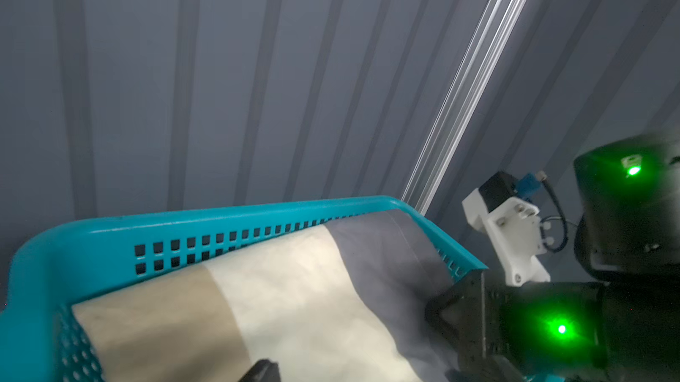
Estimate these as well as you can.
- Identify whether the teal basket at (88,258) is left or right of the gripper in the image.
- left
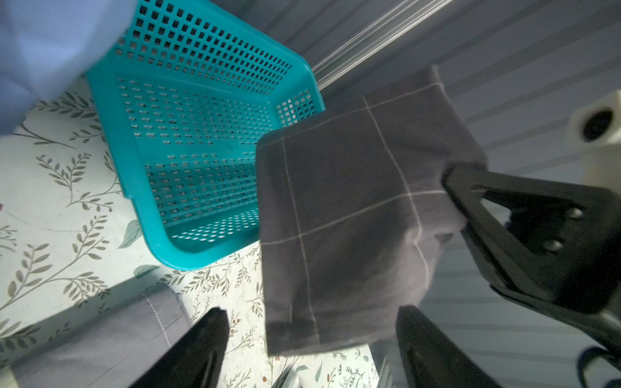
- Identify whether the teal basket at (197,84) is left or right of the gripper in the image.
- left
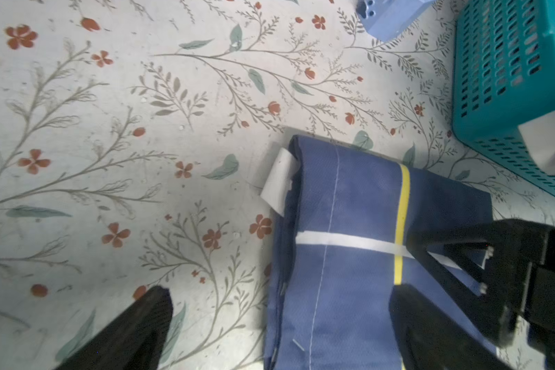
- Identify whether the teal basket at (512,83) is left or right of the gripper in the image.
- right
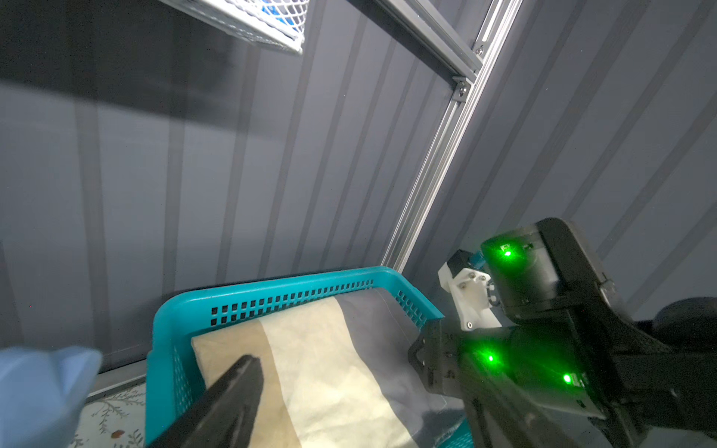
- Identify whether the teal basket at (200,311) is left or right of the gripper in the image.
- left
